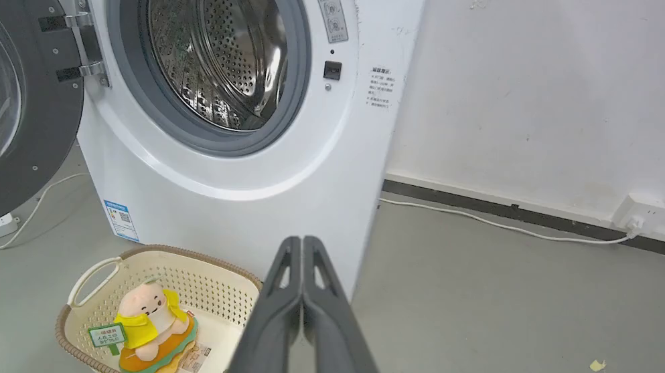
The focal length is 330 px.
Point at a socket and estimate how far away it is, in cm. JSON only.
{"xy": [641, 207], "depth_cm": 81.9}
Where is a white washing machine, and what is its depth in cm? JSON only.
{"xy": [234, 83], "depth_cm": 85.9}
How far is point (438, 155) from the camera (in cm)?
96.7
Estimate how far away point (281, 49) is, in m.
0.775
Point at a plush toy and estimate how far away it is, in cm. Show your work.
Pixel: (159, 327)
Endpoints: (117, 312), (184, 354)
Size in pixels = sqrt((184 - 117)**2 + (354 - 312)**2) = 79 px
True size ~ 13.6 cm
Depth = focal length * true size / size in pixels = 330 * 13.6 / 79 = 56.8 cm
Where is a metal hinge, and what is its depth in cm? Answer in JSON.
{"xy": [82, 21], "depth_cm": 50.7}
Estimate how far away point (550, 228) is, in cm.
96.6
